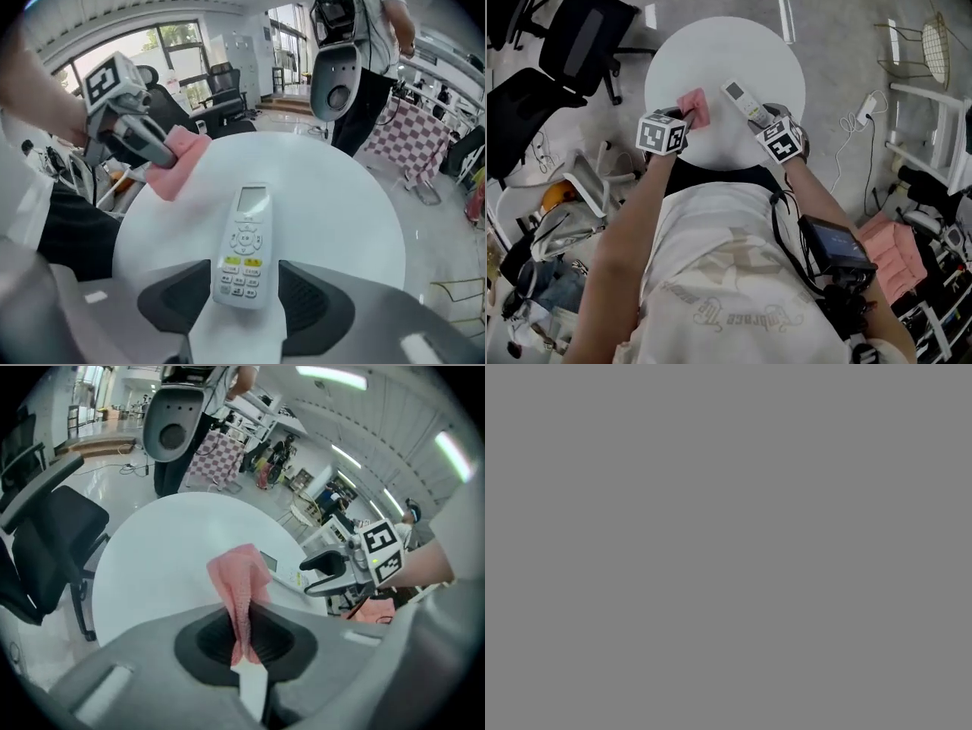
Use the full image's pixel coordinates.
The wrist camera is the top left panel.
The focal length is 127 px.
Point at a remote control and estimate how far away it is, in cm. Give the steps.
Position in the image: (245, 248)
Edge pixels: (221, 243), (271, 248)
Apparent size = sqrt((271 - 221)^2 + (248 - 243)^2) = 50 px
Real size: about 4.9 cm
Distance = focal length * real size / apparent size = 127 * 4.9 / 50 = 12.4 cm
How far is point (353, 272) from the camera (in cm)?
10.0
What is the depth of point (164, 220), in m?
0.189
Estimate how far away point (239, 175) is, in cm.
22.8
